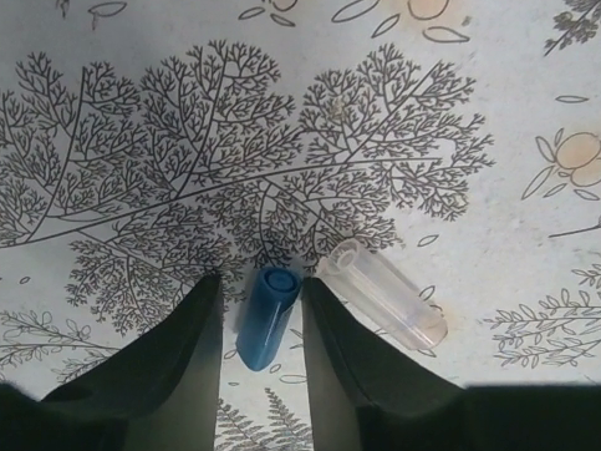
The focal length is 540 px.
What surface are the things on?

They are on a pale surface printed with dark branches and leaves.

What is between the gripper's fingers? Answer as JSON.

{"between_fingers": "blue cylindrical cap"}

Measure the straight-line distance from the smooth cylindrical blue cap @ column 266, row 320 to the spot @ column 115, row 35. Measure in mm. No need to be exact.

84 millimeters

From the camera, how far is the smooth cylindrical blue cap @ column 266, row 320? Measure in mm. No need to be exact.

151 millimeters

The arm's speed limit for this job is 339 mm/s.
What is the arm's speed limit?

The arm's speed limit is 339 mm/s.

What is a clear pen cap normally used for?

It is normally used to cover and protect the tip of a pen.

Is it the case that point column 232, row 96 is closer to the camera than point column 549, row 371? Return a boolean.

true

If I'm looking through this camera, how far away is the spot @ column 115, row 35? Measure in mm. No need to be exact.

108 millimeters

